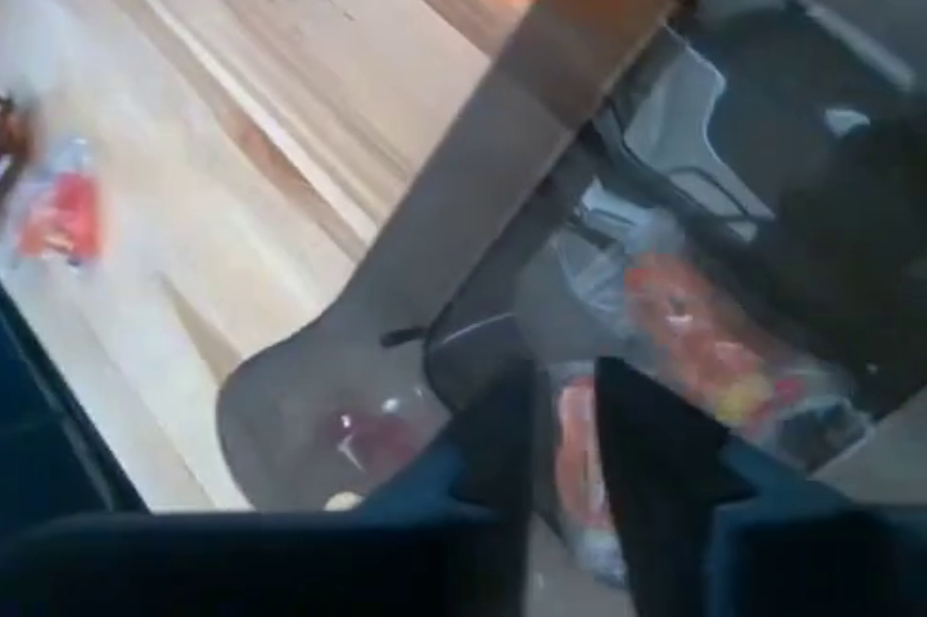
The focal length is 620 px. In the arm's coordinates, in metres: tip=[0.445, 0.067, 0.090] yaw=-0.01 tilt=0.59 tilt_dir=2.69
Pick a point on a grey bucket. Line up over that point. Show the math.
Grey bucket: pixel (806, 184)
Where the gripper would land: (697, 316)
Error right in the image: about 0.027 m
Error up in the image: about 0.038 m
Image right, in the arm's axes = (cos(yaw), sin(yaw)) = (cos(-0.01), sin(-0.01)) = (1.000, -0.010)
Image up, in the arm's axes = (-sin(yaw), cos(yaw)) = (0.010, 1.000)
Move = error right * image right + error up * image up = 0.027 * (1.000, -0.010) + 0.038 * (0.010, 1.000) = (0.027, 0.038) m
Goal = tip + move = (0.445, 0.067) + (0.027, 0.038) = (0.472, 0.105) m
Length of the move = sqrt(0.027^2 + 0.038^2) = 0.047 m
Already lined up (within 0.02 m)? 0.047 >= 0.02, so no
